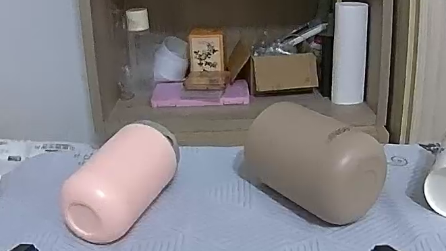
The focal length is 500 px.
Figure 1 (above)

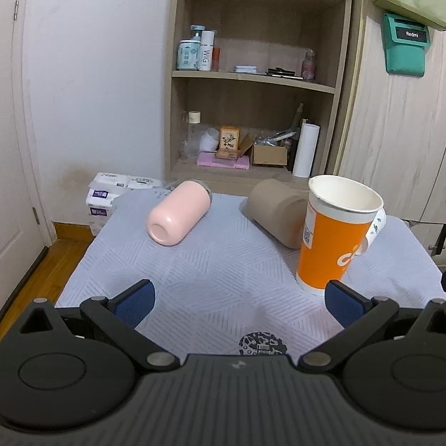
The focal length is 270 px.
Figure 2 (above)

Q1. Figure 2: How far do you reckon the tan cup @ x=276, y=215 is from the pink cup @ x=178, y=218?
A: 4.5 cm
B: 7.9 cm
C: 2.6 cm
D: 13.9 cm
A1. D

